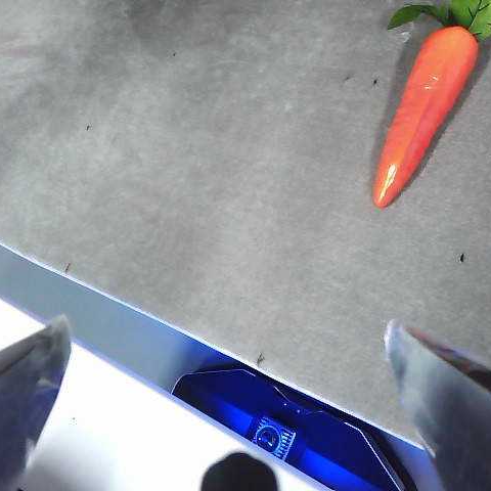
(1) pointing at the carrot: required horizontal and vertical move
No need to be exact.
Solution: Jog 15 centimeters right and 7 centimeters up.
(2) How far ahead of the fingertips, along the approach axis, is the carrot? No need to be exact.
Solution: Estimated 24 centimeters.
